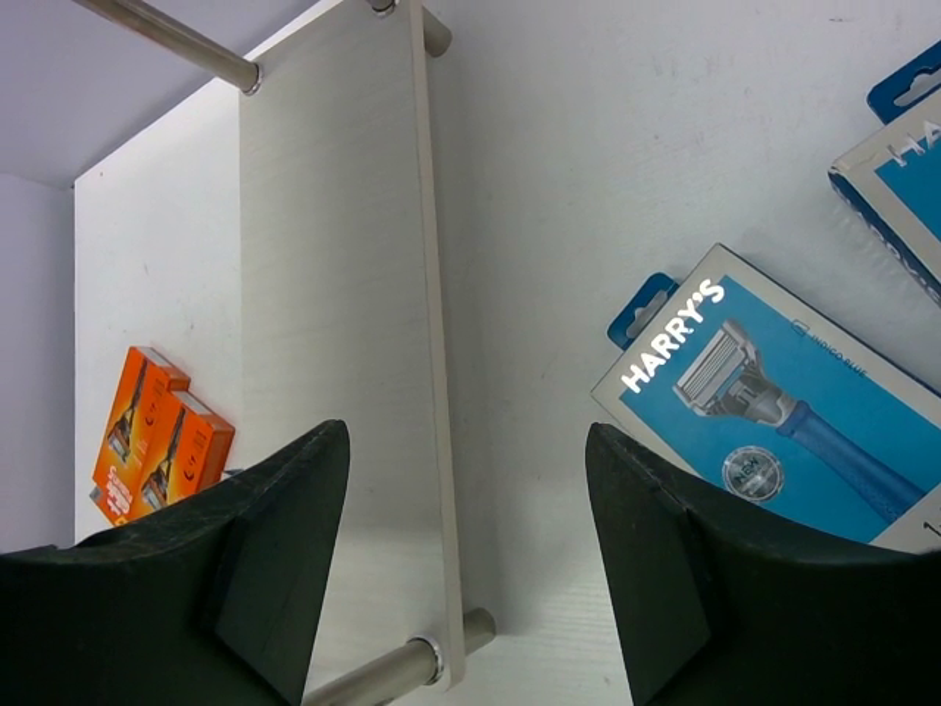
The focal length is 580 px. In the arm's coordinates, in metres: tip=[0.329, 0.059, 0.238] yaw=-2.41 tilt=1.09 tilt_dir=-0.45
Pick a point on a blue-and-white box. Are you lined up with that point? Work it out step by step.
Blue-and-white box: pixel (740, 383)
Going straight down, the gripper lands at: (674, 416)
Error right in the image ≈ 0.033 m
Error up in the image ≈ 0.017 m
Image right, in the arm's axes = (cos(yaw), sin(yaw)) = (cos(-2.41), sin(-2.41)) = (-0.744, -0.668)
Image up, in the arm's axes = (-sin(yaw), cos(yaw)) = (0.668, -0.744)
Move = error right × image right + error up × image up = 0.033 × (-0.744, -0.668) + 0.017 × (0.668, -0.744) = (-0.013, -0.035) m
Target = tip + move = (0.329, 0.059) + (-0.013, -0.035) = (0.316, 0.024) m
Distance to move = √((-0.013)² + (-0.035)²) = 0.037 m
Lined up (within 0.02 m)? 0.037 ≥ 0.02, so no
